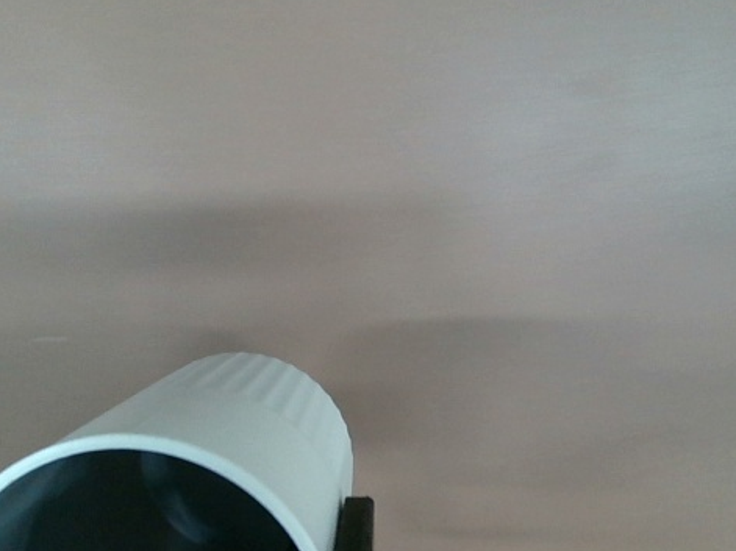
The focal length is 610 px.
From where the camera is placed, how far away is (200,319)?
0.275m

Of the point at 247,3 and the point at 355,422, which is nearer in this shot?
the point at 247,3

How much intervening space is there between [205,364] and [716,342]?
215mm

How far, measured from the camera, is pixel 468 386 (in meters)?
0.272

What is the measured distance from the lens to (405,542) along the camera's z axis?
0.287 m

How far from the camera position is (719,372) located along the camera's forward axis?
0.859ft

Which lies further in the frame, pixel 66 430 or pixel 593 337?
pixel 66 430

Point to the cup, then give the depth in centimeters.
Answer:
(171, 511), 19.3 centimeters

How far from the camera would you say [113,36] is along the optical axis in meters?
0.256

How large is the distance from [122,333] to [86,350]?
0.020 metres

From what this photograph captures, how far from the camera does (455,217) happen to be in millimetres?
259

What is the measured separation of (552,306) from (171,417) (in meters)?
0.183

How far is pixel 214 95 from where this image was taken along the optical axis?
25.7 centimetres

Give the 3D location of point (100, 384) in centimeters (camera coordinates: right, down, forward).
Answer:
(-12.6, 5.2, 28.4)

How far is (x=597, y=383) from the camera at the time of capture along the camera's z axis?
10.52 inches

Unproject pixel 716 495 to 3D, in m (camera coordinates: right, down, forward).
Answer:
(0.163, 0.103, 0.272)

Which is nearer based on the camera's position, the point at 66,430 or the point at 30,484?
the point at 30,484

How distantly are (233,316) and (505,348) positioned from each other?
12.3 centimetres
